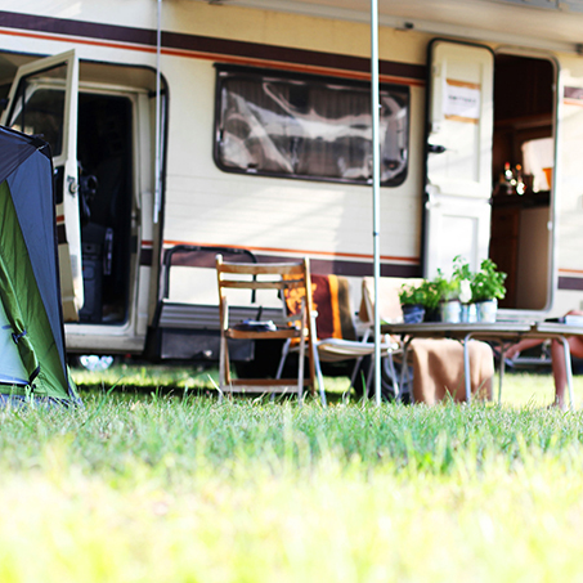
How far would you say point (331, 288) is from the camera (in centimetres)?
563

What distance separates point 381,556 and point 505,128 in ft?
21.6

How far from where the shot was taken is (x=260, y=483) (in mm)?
1844

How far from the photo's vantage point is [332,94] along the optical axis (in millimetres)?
5870

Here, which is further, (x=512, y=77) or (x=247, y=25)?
(x=512, y=77)

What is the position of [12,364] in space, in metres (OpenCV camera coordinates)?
(-1.15, 0.30, 3.97)

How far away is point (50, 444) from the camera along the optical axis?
7.39 ft

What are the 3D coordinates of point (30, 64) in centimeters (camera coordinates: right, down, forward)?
(-144, -125, 526)

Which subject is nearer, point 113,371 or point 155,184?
point 155,184

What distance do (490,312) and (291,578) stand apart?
3.67 meters

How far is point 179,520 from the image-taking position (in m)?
1.60

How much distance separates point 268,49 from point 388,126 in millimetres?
897

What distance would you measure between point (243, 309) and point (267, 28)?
1720 mm

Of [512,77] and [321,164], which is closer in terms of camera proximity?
[321,164]

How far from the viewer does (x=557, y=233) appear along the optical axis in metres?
6.34

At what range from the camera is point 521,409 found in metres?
3.84

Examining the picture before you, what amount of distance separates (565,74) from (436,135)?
44.4 inches

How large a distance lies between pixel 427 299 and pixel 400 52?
1.92 meters

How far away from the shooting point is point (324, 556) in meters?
1.43

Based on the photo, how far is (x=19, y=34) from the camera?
5309 mm

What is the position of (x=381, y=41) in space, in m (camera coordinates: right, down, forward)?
(0.57, -1.58, 5.97)

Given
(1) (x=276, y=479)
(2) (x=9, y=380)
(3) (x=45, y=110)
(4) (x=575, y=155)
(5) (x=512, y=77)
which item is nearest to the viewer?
(1) (x=276, y=479)

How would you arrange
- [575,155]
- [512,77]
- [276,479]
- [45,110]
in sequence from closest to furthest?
[276,479], [45,110], [575,155], [512,77]
